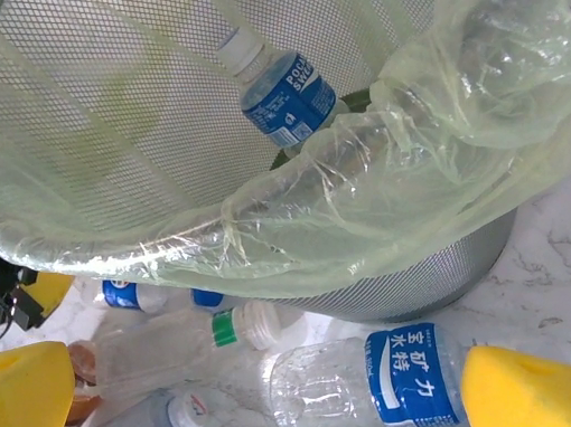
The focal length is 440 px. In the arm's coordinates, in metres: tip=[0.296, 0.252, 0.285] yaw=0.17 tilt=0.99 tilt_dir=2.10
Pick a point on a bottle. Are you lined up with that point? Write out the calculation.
Bottle: at (289, 100)
Where the gripper would land if it went straight down: (439, 403)
Gap right in the picture ~ -0.058 m
Gap up in the picture ~ 0.198 m
Picture right, in the arm's axes = (cos(yaw), sin(yaw)) = (cos(0.17), sin(0.17)) = (0.986, 0.169)
Picture up, in the arm's axes = (-sin(yaw), cos(yaw)) = (-0.169, 0.986)
Move = gap right * picture right + gap up * picture up = -0.058 * (0.986, 0.169) + 0.198 * (-0.169, 0.986) = (-0.091, 0.185) m
Target = tip + move = (0.296, 0.252) + (-0.091, 0.185) = (0.205, 0.437) m
Distance to move = sqrt((-0.091)**2 + 0.185**2) = 0.206 m
Lined up (within 0.02 m)? 0.206 >= 0.02, so no
